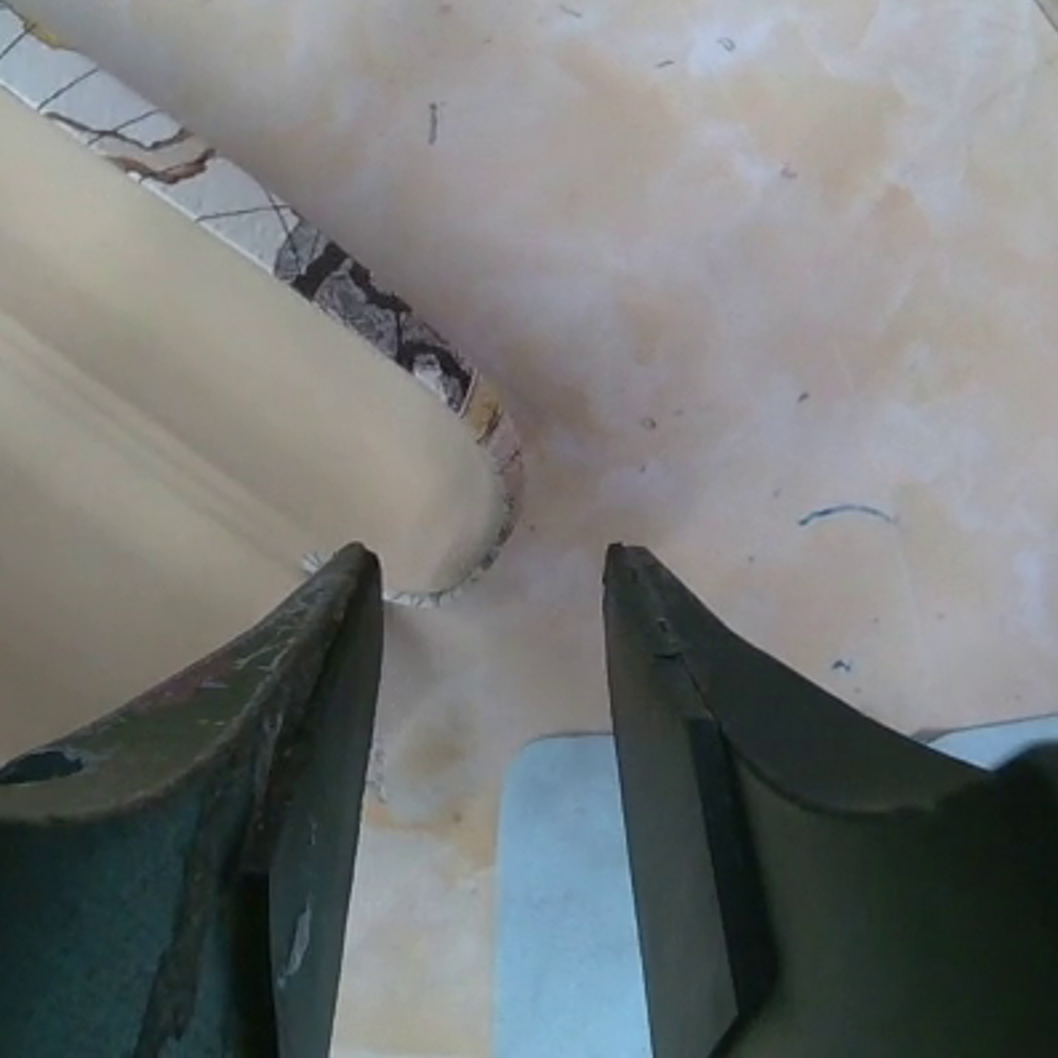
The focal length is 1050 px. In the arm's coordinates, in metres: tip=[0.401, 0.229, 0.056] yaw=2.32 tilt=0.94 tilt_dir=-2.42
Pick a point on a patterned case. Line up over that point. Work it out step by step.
Patterned case: at (11, 51)
Where the gripper would land: (491, 553)
Offset right in the image ≈ -0.065 m
Offset up in the image ≈ 0.067 m
Image right, in the arm's axes = (cos(yaw), sin(yaw)) = (cos(2.32), sin(2.32)) = (-0.681, 0.732)
Image up, in the arm's axes = (-sin(yaw), cos(yaw)) = (-0.732, -0.681)
Move = offset right × image right + offset up × image up = -0.065 × (-0.681, 0.732) + 0.067 × (-0.732, -0.681) = (-0.005, -0.093) m
New position = tip + move = (0.401, 0.229) + (-0.005, -0.093) = (0.396, 0.136) m
Distance to move = √((-0.005)² + (-0.093)²) = 0.093 m
Lined up before the move (within 0.02 m)? 0.093 ≥ 0.02, so no
